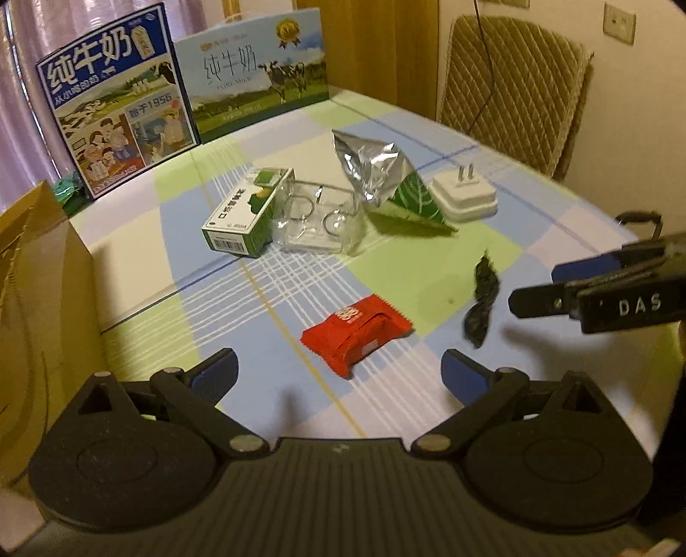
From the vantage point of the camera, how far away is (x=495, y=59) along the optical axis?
64.3cm

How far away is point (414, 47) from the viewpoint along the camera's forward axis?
78.6 centimetres

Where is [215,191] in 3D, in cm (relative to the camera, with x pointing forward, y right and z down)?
(38.8, -16.6, -10.6)

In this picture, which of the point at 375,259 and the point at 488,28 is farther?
the point at 488,28

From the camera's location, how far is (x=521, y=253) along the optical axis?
0.28 meters

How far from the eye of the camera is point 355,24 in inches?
24.34

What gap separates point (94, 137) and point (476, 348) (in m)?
0.58

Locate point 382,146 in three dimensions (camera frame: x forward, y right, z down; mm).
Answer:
(338, 45, -141)

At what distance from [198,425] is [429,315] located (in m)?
0.20

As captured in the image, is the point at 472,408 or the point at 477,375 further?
the point at 477,375

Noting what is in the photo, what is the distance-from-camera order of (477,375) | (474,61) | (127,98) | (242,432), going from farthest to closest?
(474,61), (127,98), (477,375), (242,432)

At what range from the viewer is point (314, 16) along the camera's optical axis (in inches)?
17.46

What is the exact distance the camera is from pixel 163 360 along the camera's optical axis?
23.0 centimetres

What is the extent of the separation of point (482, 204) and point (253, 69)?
1.448 feet

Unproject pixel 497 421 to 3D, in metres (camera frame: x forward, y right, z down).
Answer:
(0.068, 0.039, 0.038)

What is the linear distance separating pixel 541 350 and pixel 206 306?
0.918 feet

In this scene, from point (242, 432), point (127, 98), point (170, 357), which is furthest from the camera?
point (127, 98)

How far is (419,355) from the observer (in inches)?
8.56

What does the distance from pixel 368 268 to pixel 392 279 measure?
0.079 ft

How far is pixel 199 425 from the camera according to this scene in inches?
2.52

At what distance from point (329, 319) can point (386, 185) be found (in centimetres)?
14.5

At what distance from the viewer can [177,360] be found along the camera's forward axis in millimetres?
230

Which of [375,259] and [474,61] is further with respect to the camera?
[474,61]
